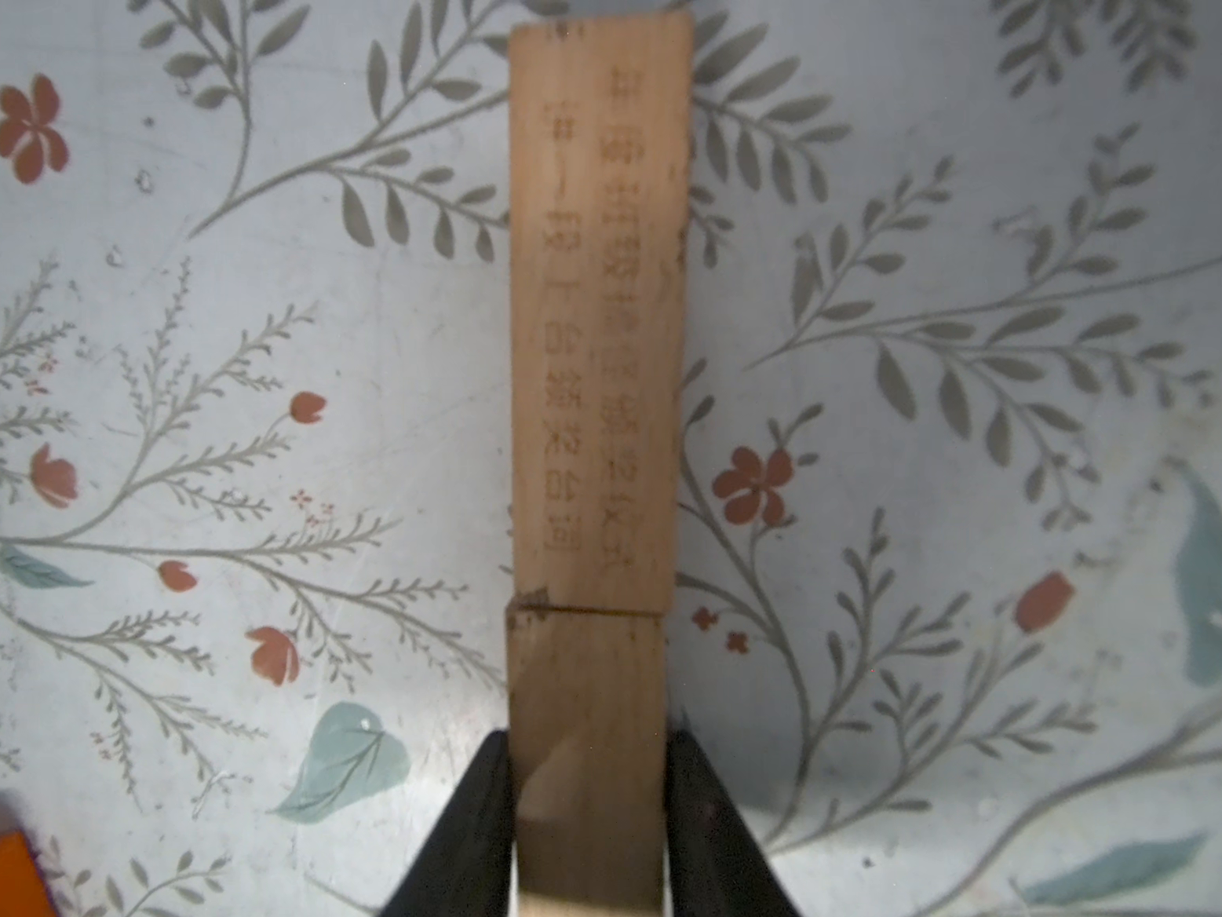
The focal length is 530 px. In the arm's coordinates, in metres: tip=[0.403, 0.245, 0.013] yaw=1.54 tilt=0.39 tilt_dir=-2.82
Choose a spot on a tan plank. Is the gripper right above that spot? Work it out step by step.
Tan plank: pixel (585, 692)
Going straight down, the gripper lands at: (597, 763)
Error right in the picture: about -0.001 m
Error up in the picture: about 0.020 m
Picture right, in the arm's axes = (cos(yaw), sin(yaw)) = (cos(1.54), sin(1.54)) = (0.031, 1.000)
Picture up, in the arm's axes = (-sin(yaw), cos(yaw)) = (-1.000, 0.031)
Move = error right * picture right + error up * picture up = -0.001 * (0.031, 1.000) + 0.020 * (-1.000, 0.031) = (-0.020, 0.000) m
Goal = tip + move = (0.403, 0.245) + (-0.020, 0.000) = (0.383, 0.245) m
Length of the move = sqrt((-0.020)^2 + 0.000^2) = 0.02000 m
Lined up (within 0.02 m)? 0.02000 >= 0.02, so no
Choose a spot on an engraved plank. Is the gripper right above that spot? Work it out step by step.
Engraved plank: pixel (598, 327)
Going straight down, the gripper lands at: (597, 763)
Error right in the picture: about 0.002 m
Error up in the picture: about 0.070 m
Picture right, in the arm's axes = (cos(yaw), sin(yaw)) = (cos(1.54), sin(1.54)) = (0.031, 1.000)
Picture up, in the arm's axes = (-sin(yaw), cos(yaw)) = (-1.000, 0.031)
Move = error right * picture right + error up * picture up = 0.002 * (0.031, 1.000) + 0.070 * (-1.000, 0.031) = (-0.070, 0.004) m
Goal = tip + move = (0.403, 0.245) + (-0.070, 0.004) = (0.333, 0.249) m
Length of the move = sqrt((-0.070)^2 + 0.004^2) = 0.070 m
Lined up (within 0.02 m)? 0.070 >= 0.02, so no
